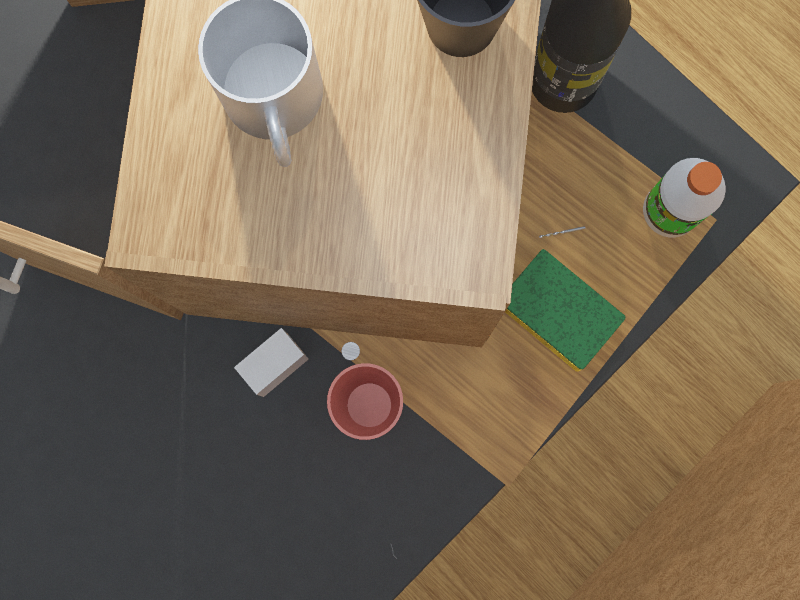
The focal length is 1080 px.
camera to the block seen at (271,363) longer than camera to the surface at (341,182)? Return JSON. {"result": true}
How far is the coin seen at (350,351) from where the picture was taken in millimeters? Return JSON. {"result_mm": 1155}
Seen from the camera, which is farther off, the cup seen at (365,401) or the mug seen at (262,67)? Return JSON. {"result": "cup"}
